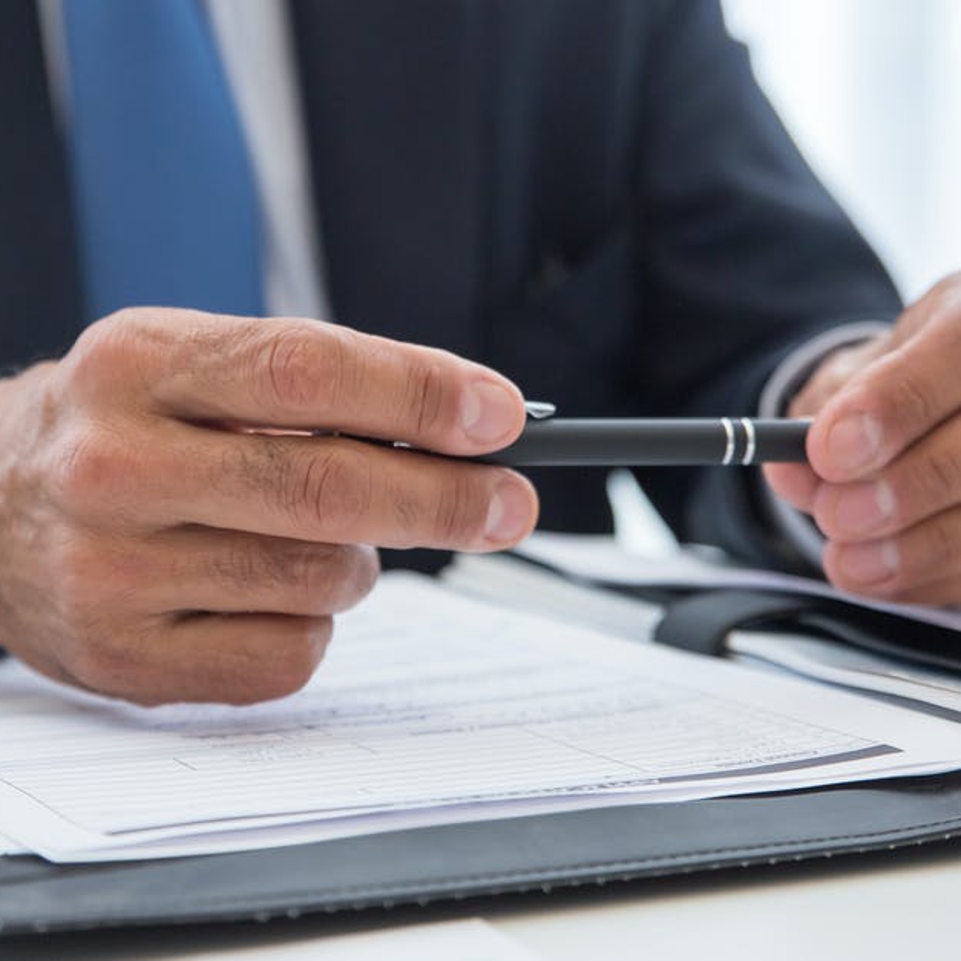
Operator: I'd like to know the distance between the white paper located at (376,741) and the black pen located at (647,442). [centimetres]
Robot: 10.0 cm
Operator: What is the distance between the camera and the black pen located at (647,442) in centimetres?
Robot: 50.9 cm
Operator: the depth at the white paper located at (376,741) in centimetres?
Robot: 47.3 cm
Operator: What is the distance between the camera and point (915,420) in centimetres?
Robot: 56.7 cm
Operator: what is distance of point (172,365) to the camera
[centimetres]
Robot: 48.0 cm
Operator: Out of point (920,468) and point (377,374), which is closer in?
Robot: point (377,374)
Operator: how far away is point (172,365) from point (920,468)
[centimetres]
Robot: 21.2 cm
